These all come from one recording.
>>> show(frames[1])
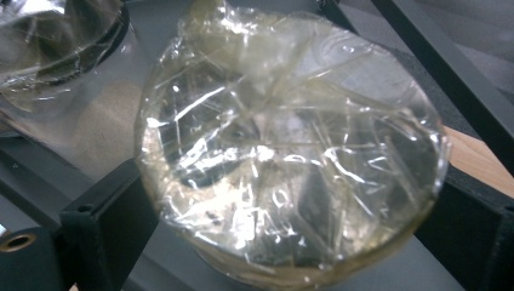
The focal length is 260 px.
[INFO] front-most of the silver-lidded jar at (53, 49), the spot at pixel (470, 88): the silver-lidded jar at (53, 49)
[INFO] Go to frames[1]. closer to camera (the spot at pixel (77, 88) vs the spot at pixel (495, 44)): the spot at pixel (77, 88)
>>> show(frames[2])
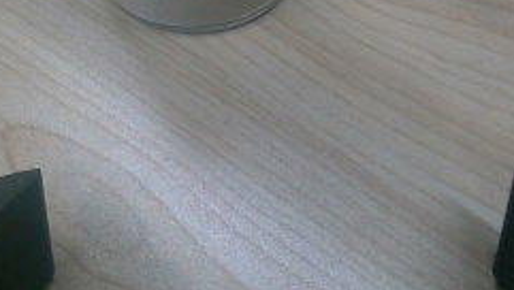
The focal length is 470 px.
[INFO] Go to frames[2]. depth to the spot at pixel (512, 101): 10.9 centimeters
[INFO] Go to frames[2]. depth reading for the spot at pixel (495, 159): 10.1 centimeters
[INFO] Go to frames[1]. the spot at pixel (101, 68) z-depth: 10.3 centimeters
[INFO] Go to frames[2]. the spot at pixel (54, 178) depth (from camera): 9.5 centimeters
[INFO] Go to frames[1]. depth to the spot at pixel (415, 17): 15.5 centimeters
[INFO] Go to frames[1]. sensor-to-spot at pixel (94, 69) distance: 9.9 centimeters
